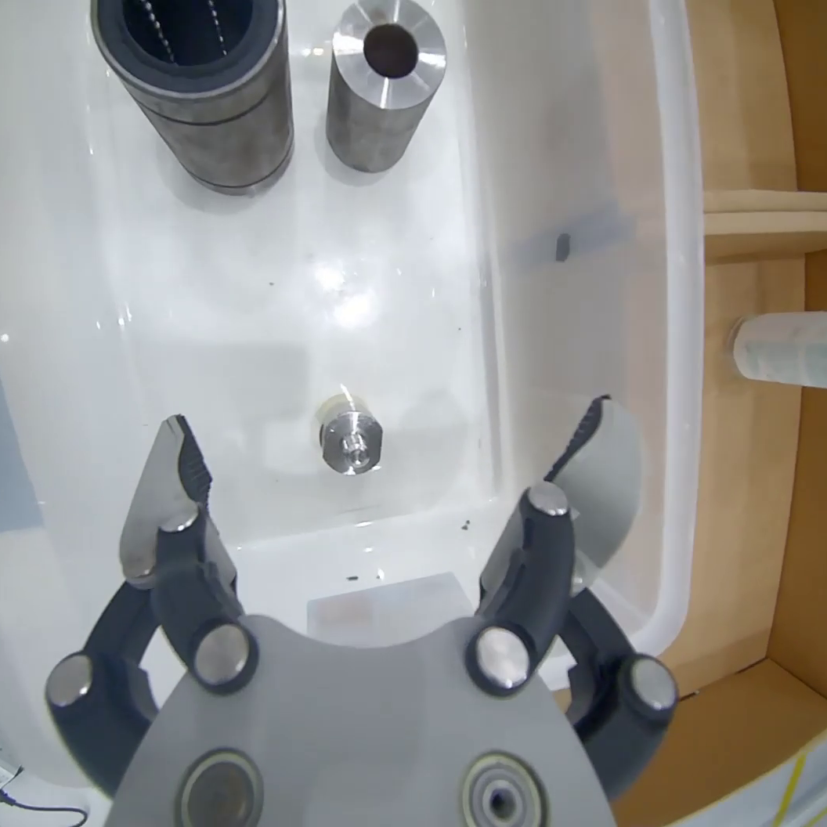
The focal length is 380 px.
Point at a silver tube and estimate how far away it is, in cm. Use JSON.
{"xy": [390, 59], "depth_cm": 12.0}
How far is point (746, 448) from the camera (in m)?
0.228
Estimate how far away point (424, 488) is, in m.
0.198
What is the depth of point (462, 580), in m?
0.208
